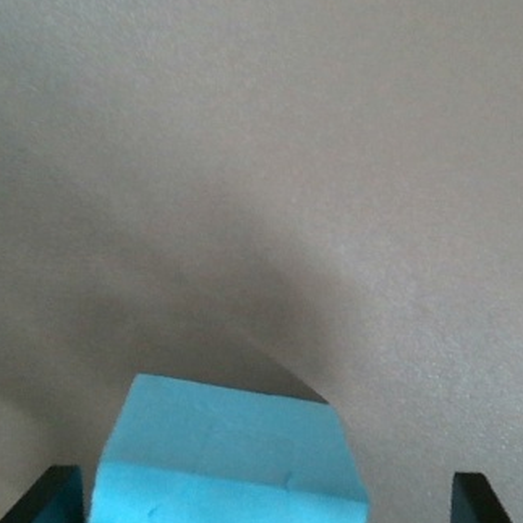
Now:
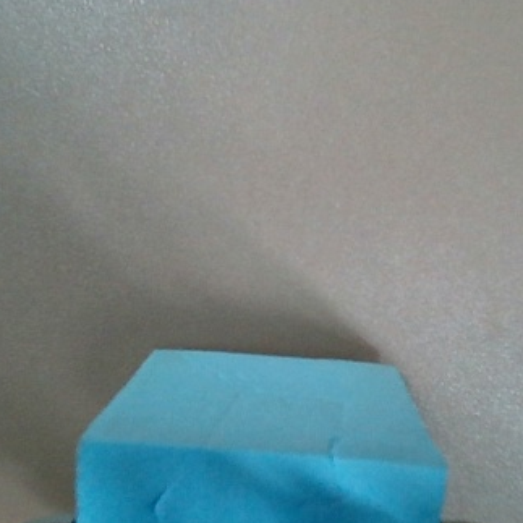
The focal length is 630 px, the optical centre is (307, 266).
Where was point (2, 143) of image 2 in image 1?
[3, 131]
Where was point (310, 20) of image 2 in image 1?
[278, 39]
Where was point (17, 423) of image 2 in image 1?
[7, 375]
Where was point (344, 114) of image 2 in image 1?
[303, 122]
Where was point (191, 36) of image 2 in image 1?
[174, 47]
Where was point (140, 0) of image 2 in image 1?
[130, 13]
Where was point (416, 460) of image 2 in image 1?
moved
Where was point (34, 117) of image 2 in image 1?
[33, 110]
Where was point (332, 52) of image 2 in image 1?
[296, 69]
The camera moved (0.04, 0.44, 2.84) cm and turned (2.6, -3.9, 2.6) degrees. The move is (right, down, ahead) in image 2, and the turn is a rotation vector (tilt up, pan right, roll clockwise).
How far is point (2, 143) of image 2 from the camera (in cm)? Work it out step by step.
Match in image 1: (3, 131)
Lens distortion: small
With the camera's turn undone = (3, 131) rotated by (-2.6, 3.9, -2.6) degrees = (52, 177)
Shift in x = 52 - 2 = 50 px
Pixels from centre = 52 - 307 = -255 px
Depth = (focal length * move right - pixels from centre * move ahead) / shift = (630 * 0.04 - (-255) * 2.84) / 50 = (25.2 - (-724.2)) / 50 = 749.4 / 50 = 15.0 cm
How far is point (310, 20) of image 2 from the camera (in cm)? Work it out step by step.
Match in image 1: (278, 39)
Lens distortion: small
With the camera's turn undone = (278, 39) rotated by (-2.6, 3.9, -2.6) degrees = (312, 72)
Shift in y = 72 - 20 = 52 px
Pixels from centre = 72 - 266 = -194 px
Depth = (focal length * move down - pixels from centre * move ahead) / shift = (630 * 0.44 - (-194) * 2.84) / 52 = (277.2 - (-550.96)) / 52 = 828.16 / 52 = 15.9 cm
